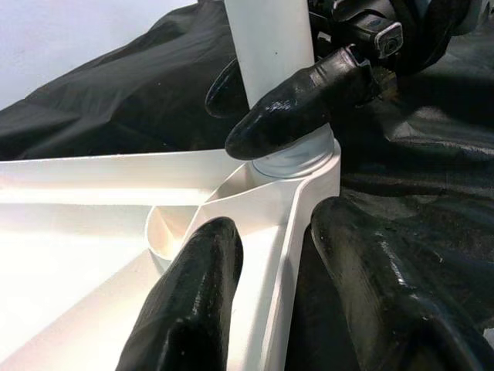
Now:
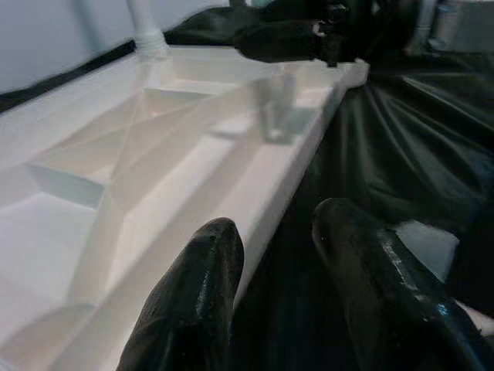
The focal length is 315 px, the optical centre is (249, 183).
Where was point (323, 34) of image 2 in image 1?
moved
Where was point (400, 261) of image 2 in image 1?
on the gripper
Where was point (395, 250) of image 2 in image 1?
on the gripper
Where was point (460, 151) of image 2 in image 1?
out of view
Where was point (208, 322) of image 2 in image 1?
on the gripper
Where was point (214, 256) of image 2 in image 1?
on the gripper
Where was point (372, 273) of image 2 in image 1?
on the gripper
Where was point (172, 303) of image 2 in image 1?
on the gripper
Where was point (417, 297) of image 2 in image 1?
on the gripper
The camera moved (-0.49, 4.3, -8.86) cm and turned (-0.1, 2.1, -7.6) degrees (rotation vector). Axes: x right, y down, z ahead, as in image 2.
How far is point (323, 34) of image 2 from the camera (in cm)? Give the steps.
Match in image 1: it moved, so can't triangulate
Estimated depth ≈ 20.2 cm
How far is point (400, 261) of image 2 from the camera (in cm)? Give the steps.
Match in image 1: it moves with the camera, so can't triangulate
Estimated depth ≈ 6.4 cm
